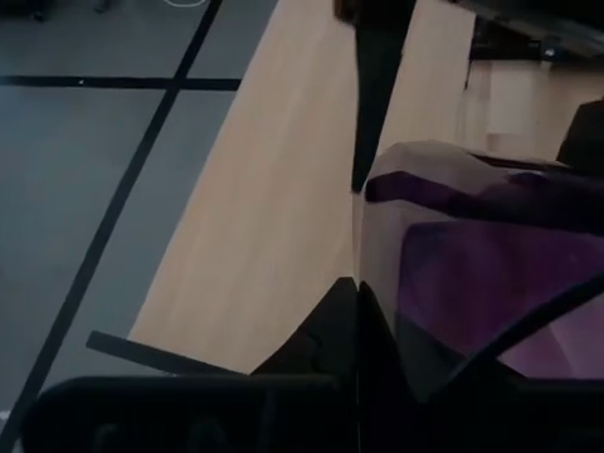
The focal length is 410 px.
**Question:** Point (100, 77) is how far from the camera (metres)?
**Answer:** 2.005 metres.

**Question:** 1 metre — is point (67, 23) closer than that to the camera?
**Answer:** Nope.

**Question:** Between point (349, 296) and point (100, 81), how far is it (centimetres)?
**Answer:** 224.4 centimetres.

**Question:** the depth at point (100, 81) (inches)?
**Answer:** 78.4 inches.

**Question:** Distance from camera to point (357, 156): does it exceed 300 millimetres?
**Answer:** Nope.

